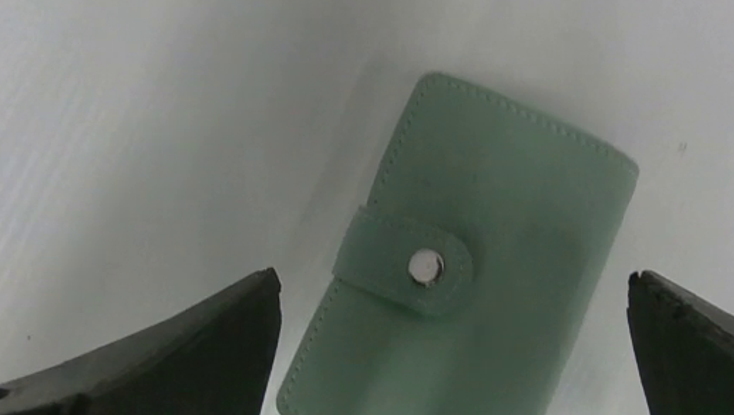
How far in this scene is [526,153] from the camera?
0.163 m

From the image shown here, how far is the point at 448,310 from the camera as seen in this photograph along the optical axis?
0.523ft

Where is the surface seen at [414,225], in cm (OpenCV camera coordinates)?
(1.3, 0.5, 16.2)

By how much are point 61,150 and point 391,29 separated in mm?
113

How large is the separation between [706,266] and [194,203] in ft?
0.545

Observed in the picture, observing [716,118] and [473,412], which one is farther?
[716,118]

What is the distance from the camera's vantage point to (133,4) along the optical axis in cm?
20.9

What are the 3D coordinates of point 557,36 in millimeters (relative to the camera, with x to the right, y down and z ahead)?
(63, -56, 193)

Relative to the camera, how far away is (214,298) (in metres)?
0.122

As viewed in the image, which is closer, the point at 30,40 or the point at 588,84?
the point at 588,84

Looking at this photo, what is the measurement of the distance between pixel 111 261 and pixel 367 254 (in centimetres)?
9.1

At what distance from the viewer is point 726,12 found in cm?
18.7

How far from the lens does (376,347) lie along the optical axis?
6.38 inches

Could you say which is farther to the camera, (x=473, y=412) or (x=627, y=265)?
(x=627, y=265)

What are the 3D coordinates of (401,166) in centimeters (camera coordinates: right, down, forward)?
(1.0, -1.1, 16.6)

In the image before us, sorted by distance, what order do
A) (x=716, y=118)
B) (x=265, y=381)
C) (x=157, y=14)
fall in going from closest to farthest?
1. (x=265, y=381)
2. (x=716, y=118)
3. (x=157, y=14)

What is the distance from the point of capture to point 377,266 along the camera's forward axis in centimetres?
16.4

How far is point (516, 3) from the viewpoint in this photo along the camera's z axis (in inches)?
7.69

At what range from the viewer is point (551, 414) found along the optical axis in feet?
0.619

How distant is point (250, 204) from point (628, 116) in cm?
12.6

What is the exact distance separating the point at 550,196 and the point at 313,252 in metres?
0.078

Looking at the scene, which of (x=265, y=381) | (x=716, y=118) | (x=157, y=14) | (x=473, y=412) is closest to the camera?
(x=265, y=381)

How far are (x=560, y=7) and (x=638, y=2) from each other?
2.6 cm
